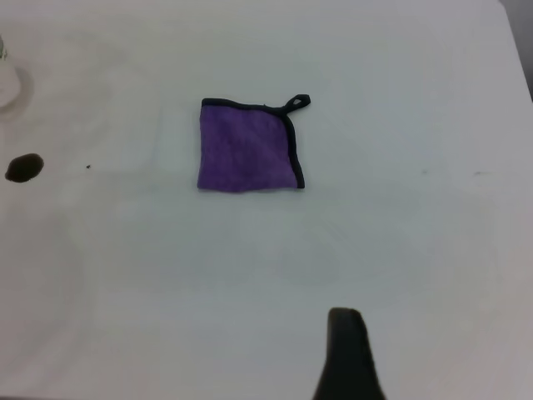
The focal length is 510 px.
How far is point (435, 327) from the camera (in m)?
0.475
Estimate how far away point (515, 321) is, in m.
0.480
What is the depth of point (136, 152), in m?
0.575
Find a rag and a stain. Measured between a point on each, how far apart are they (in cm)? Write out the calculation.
Rag: pixel (246, 150), depth ~ 56.6 cm
Stain: pixel (23, 167), depth ~ 56.2 cm
Difference in the image plane ~ 24.5 cm
Depth difference = 56.6 - 56.2 = 0.4 cm
Total distance = sqrt(difference in the image plane**2 + depth difference**2) = sqrt(24.5**2 + 0.4**2) = 24.5 cm
